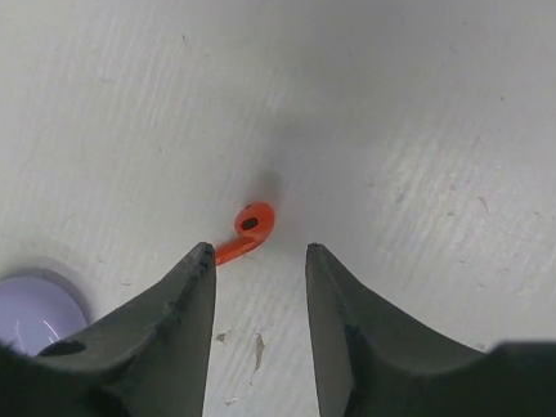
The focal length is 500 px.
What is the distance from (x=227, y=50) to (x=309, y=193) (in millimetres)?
61

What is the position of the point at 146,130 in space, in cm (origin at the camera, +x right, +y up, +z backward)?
(-5.1, 3.0, -19.2)

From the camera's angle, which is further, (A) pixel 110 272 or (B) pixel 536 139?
(A) pixel 110 272

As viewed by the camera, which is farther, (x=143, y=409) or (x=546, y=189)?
(x=546, y=189)

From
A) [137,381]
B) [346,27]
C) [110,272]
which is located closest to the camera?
[137,381]

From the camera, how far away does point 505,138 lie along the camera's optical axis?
0.583ft

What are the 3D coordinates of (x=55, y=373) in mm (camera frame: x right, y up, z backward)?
(-19, -14, -42)

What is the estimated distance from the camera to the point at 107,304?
0.208 meters

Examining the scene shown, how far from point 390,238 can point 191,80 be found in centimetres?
9.5

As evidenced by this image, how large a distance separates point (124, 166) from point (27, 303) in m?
0.066

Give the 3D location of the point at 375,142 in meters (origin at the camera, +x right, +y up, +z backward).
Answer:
(0.035, 0.024, -0.183)

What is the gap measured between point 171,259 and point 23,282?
60 mm

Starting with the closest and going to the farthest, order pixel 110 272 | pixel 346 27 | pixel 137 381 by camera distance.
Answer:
pixel 137 381
pixel 346 27
pixel 110 272

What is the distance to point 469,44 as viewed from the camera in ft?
0.567

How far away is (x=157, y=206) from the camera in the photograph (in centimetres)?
19.7

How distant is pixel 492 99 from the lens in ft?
0.576

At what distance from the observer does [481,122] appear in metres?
0.178

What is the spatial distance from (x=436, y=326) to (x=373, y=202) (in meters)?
0.054

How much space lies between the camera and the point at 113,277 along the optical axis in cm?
20.5

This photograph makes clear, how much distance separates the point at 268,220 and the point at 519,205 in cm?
9.1

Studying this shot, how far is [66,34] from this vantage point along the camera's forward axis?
0.616 ft

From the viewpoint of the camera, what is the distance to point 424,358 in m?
0.070

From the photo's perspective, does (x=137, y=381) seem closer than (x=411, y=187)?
Yes
